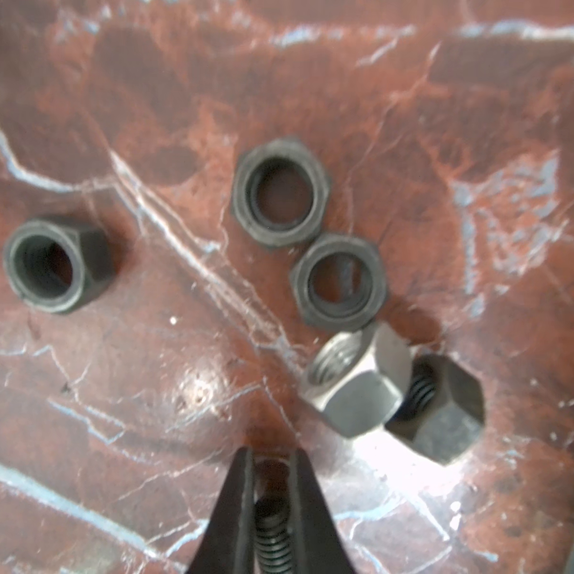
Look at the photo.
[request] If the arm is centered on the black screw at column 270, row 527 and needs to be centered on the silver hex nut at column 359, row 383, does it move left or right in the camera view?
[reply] right
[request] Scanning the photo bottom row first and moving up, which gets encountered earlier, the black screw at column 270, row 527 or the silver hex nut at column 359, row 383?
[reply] the black screw
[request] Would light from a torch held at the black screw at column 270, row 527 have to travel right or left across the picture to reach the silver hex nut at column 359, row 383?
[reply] right
